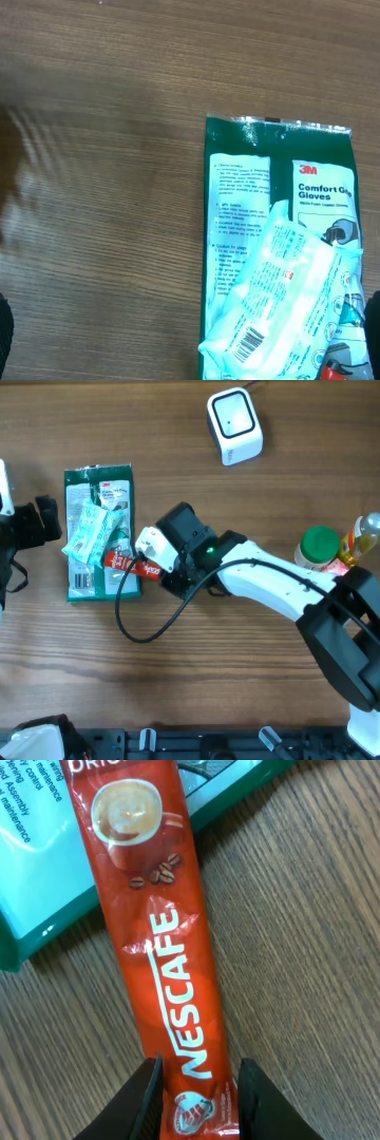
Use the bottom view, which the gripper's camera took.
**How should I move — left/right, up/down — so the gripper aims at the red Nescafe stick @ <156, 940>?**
Left 1.1 centimeters; up 3.6 centimeters

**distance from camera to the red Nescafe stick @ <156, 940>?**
Roughly 8.8 centimeters

